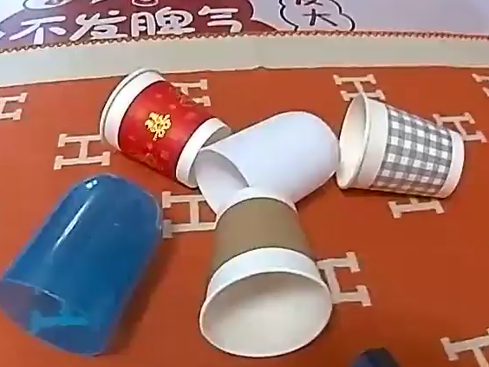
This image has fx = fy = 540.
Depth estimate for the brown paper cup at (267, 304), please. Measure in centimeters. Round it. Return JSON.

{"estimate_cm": 31}

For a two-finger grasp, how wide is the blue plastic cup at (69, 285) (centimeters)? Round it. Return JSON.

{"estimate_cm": 7}

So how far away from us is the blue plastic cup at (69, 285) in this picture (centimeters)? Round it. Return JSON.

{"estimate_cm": 28}

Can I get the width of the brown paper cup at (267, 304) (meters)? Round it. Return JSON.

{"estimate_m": 0.06}

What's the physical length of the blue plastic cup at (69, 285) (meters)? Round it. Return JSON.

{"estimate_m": 0.12}

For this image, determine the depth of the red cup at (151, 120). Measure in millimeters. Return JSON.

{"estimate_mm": 382}

